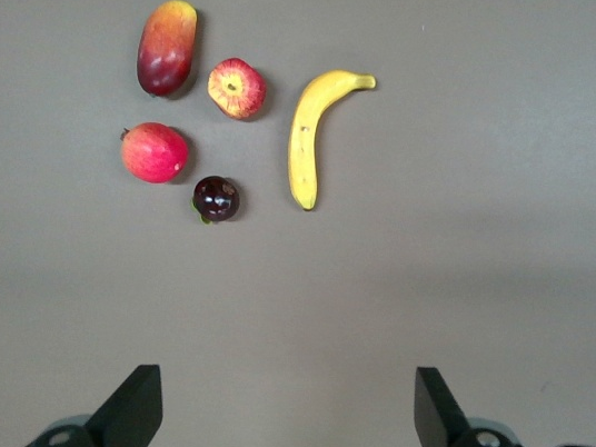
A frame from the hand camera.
depth to the apple @ (236, 89)	52.2 cm
the apple @ (236, 89) to the point at (437, 49) dist	26.8 cm
d(the point at (187, 248), the point at (458, 344))	41.1 cm
viewer distance to the banana @ (308, 131)	54.6 cm
